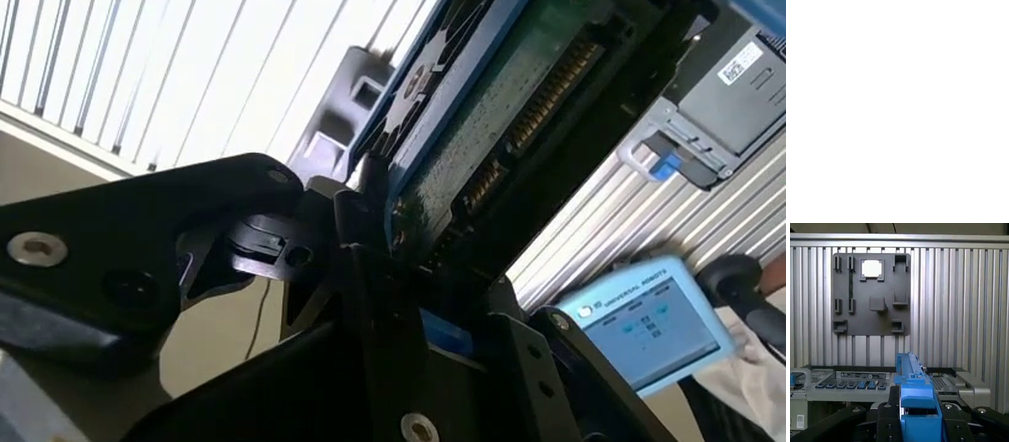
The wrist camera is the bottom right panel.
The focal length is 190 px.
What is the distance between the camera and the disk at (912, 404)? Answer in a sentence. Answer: The depth of the disk at (912, 404) is 10.9 cm.
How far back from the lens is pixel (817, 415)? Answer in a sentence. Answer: Looking through the camera, pixel (817, 415) is about 39.5 cm away.
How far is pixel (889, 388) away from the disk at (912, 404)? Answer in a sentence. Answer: The direct distance between pixel (889, 388) and the disk at (912, 404) works out to 27.2 cm.
